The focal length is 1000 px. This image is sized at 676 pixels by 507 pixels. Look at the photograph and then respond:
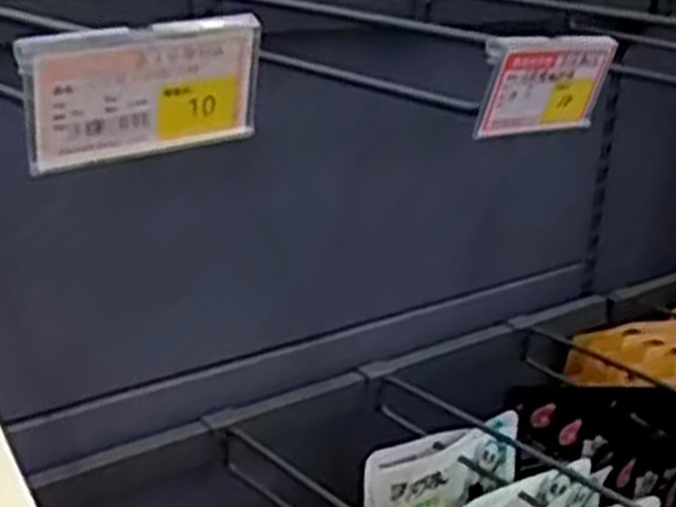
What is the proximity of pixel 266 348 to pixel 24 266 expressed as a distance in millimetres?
201

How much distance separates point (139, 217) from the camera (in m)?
0.688

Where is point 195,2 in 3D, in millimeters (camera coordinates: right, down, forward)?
(-89, -156, 630)

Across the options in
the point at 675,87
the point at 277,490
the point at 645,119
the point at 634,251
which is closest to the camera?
the point at 277,490

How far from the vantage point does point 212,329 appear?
755 millimetres

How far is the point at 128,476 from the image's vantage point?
30.55 inches

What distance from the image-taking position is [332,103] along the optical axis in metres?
0.657

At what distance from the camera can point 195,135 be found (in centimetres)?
35.7

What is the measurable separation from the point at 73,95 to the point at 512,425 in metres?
0.563

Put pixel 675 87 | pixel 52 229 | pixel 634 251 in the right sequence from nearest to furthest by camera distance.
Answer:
pixel 52 229, pixel 675 87, pixel 634 251

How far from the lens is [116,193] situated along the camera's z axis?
67.0cm

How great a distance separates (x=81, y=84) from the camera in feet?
1.057

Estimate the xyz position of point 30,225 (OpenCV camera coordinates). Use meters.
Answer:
(-0.192, -0.018, 0.647)

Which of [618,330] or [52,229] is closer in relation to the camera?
[52,229]

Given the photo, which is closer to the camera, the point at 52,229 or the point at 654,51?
the point at 52,229

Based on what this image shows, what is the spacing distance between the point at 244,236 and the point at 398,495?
0.748 feet

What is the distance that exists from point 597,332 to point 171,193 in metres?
0.480

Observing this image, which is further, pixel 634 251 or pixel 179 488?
pixel 634 251

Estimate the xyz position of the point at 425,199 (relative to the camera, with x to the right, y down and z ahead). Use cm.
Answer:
(6.7, -4.1, 76.3)

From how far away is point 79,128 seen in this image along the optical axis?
331mm

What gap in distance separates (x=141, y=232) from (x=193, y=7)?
0.159 metres

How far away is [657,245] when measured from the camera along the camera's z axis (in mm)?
1206

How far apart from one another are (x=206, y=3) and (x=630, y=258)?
0.798 meters
